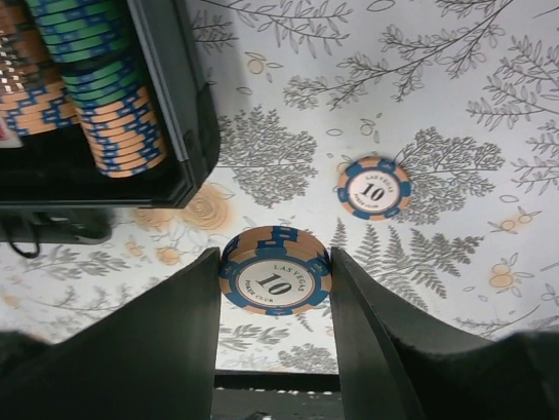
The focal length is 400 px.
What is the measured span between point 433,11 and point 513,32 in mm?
35

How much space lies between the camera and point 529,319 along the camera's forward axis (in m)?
0.258

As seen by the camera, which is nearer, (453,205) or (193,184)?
(193,184)

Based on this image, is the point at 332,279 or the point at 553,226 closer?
the point at 332,279

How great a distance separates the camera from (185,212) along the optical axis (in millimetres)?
267

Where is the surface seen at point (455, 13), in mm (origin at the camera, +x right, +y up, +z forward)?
(75, 83, 169)

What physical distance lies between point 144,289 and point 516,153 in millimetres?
276

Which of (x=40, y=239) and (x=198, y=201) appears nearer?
(x=198, y=201)

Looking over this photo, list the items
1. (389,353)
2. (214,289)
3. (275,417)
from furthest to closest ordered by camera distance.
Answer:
(275,417) → (214,289) → (389,353)

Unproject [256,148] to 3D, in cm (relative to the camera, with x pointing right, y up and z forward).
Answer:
(-1.3, 3.5, 22.7)

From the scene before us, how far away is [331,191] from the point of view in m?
0.233

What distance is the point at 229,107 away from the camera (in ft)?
0.709

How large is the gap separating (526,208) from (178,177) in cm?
18.3

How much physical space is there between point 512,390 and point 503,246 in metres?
0.218

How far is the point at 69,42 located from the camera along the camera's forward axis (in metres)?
0.162

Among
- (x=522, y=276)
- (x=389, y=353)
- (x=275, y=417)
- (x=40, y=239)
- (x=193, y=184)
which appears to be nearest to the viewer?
(x=389, y=353)

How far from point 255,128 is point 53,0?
0.347 feet

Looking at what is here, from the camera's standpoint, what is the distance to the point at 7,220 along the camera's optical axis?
0.902ft

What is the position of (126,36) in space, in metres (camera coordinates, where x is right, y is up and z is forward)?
(-0.064, 0.072, 0.168)

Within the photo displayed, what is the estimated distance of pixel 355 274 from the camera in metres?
0.113

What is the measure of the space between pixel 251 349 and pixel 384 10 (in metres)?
0.275

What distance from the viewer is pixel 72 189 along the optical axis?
214 millimetres

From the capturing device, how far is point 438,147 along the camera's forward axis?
0.204m
